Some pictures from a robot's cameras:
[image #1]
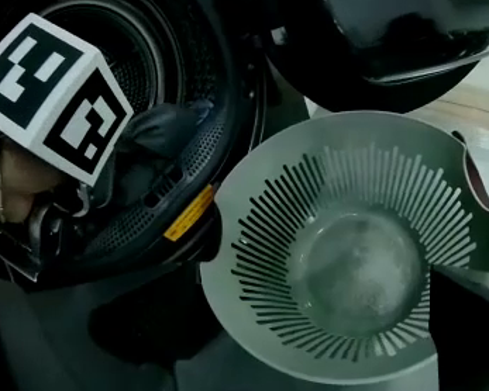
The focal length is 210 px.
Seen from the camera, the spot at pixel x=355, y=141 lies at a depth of 0.305 m.
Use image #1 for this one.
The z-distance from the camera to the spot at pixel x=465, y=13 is 0.124 m.
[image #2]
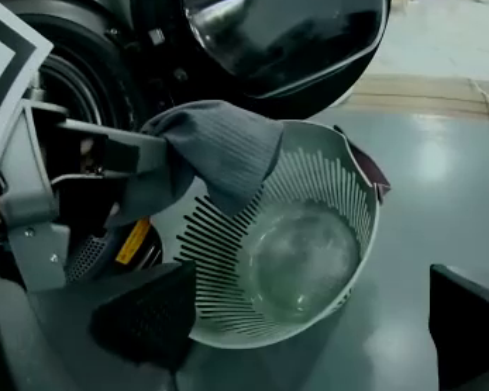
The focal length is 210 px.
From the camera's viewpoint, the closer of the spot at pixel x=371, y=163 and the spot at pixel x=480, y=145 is the spot at pixel x=371, y=163.
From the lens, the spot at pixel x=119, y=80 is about 0.305 m away.
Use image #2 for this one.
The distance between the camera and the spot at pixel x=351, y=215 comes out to 0.397 m.
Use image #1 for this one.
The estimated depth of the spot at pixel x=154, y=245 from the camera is 0.320 m.
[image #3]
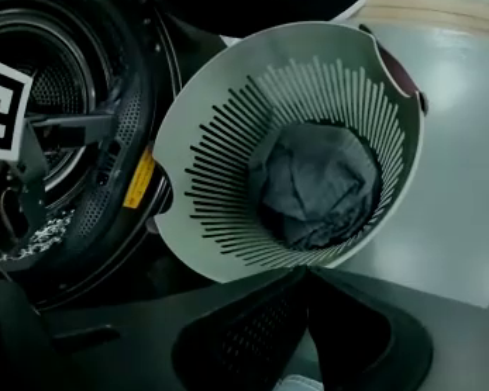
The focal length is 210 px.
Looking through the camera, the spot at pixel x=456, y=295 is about 0.254 m away.
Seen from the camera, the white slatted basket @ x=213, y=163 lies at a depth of 0.405 m.
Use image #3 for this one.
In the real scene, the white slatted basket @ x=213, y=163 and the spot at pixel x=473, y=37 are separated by 0.796 m, point to point.
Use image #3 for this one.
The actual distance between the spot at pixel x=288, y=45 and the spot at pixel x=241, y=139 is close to 0.213 m.
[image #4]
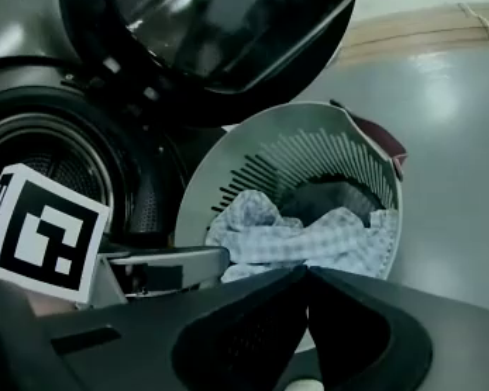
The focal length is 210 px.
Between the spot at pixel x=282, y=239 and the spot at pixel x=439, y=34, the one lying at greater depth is the spot at pixel x=439, y=34.
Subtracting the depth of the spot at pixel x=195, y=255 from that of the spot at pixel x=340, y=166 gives 0.222 m.
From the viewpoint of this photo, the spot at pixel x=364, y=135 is 0.235 m away.
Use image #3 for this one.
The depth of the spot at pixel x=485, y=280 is 0.225 m.
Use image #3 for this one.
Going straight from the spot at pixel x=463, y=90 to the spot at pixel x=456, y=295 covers 0.472 m.
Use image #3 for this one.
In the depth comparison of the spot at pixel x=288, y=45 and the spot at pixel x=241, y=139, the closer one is the spot at pixel x=288, y=45.
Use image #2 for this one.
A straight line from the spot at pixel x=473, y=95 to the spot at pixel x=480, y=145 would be 0.532 m long.
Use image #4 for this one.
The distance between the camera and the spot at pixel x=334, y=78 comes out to 0.601 m.
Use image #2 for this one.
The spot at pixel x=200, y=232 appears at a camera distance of 0.444 m.
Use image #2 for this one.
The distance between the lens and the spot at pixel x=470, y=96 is 0.549 m.
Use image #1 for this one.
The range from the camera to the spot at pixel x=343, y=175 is 0.380 m.
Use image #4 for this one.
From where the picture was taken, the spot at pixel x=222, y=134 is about 0.479 m away.
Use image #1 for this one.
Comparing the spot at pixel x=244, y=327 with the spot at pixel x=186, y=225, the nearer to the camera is the spot at pixel x=244, y=327.
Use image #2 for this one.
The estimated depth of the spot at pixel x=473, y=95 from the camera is 0.546 m.
